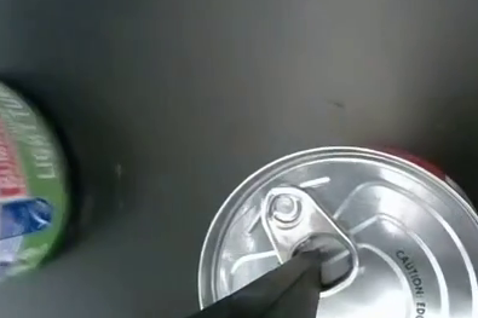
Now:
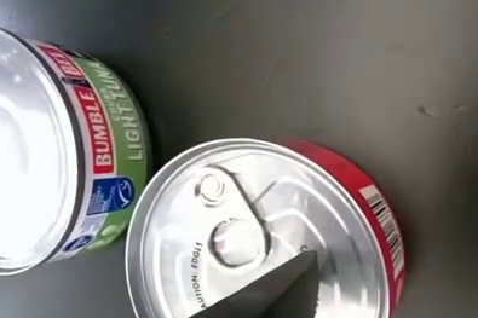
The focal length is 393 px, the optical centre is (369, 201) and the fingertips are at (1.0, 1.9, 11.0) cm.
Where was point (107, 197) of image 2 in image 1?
[18, 220]
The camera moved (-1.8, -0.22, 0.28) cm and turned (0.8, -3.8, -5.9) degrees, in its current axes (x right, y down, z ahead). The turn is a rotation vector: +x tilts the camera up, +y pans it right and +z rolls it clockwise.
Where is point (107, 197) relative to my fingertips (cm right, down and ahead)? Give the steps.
In image 1: (18, 220)
Lens distortion: small
Corrected for the turn = (18, 220) rotated by (-0.8, 3.8, 5.9) degrees = (62, 191)
Parallax in x = 62 - 107 = -45 px
Pixels from centre = 62 - 369 = -307 px
Depth = (focal length * move right - pixels from centre * move ahead) / parallax = (393 * (-1.8) - (-307) * 0.28) / (-45) = (-707.4 - (-85.96)) / (-45) = -621.44 / (-45) = 13.8 cm
Right of the camera = (x - centre x) * depth / focal length = (107 - 369) * 13.8 / 393 = -9.2 cm
Down from the camera = (y - centre y) * depth / focal length = (197 - 201) * 13.8 / 393 = -0.1 cm
Offset = (right, down, depth) - fingertips = (-9.2, -0.1, 13.8) - (1.0, 1.9, 11.0) = (-10.2, -2.0, 2.8) cm
If I closed now, would that point be between the fingertips? no
